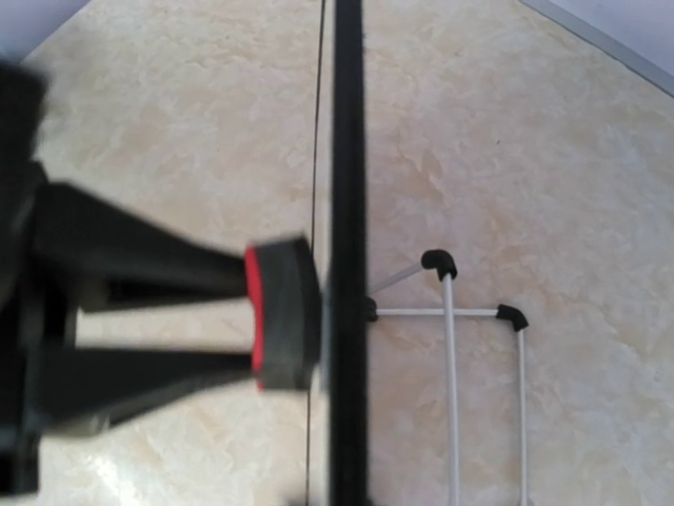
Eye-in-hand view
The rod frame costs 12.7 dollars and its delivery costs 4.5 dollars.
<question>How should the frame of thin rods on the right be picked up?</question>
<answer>Grip it gently by a rod and lift it evenly, so that the corner joints don't come apart.</answer>
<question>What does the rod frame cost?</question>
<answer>12.7 dollars</answer>
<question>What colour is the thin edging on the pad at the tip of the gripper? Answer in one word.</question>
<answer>Red</answer>
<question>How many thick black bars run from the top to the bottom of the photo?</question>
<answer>There is one thick black bar.</answer>
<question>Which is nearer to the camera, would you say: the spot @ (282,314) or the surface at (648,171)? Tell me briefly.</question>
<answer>The spot @ (282,314), by the look of it.</answer>
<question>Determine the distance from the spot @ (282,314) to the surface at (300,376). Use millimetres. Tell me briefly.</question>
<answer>Around 36 mm.</answer>
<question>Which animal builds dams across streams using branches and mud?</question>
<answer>Beavers build dams from branches and mud.</answer>
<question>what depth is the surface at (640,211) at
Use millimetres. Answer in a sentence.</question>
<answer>It's roughly 393 mm from the lens.</answer>
